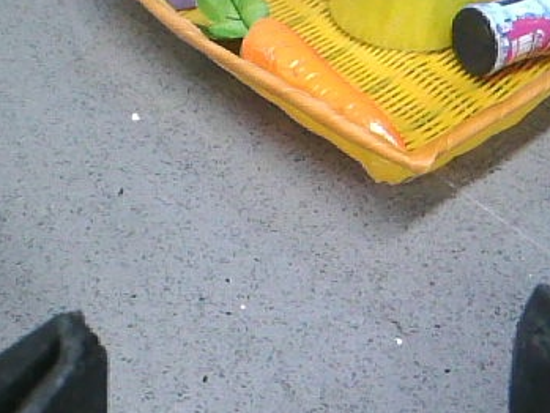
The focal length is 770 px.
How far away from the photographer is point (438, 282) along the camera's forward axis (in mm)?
406

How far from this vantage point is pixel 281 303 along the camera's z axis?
395mm

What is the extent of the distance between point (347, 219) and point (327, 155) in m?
0.056

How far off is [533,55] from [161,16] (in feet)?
0.810

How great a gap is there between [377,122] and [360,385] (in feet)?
0.534

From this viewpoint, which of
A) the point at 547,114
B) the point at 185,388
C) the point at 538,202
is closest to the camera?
the point at 185,388

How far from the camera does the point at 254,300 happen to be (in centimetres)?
39.7

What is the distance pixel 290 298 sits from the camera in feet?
1.305

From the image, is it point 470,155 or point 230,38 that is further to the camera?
point 230,38

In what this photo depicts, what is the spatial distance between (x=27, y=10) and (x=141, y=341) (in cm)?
31.9

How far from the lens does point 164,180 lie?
0.459 metres

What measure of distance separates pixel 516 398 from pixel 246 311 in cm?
28.7

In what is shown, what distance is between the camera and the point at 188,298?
1.305 ft

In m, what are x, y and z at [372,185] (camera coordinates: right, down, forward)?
(0.058, -0.013, 0.458)

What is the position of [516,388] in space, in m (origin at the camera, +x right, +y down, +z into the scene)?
(0.035, 0.026, 0.111)

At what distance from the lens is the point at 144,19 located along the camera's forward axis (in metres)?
0.581

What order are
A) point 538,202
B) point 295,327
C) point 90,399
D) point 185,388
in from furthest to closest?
point 538,202, point 295,327, point 185,388, point 90,399

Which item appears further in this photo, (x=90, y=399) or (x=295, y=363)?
(x=295, y=363)

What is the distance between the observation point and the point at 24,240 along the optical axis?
1.399 ft

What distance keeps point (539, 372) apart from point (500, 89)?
0.441m

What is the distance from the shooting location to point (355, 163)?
1.548 ft

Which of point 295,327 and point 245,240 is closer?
point 295,327

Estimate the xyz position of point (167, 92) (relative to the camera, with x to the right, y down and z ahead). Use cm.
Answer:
(-7.1, -7.6, 52.0)
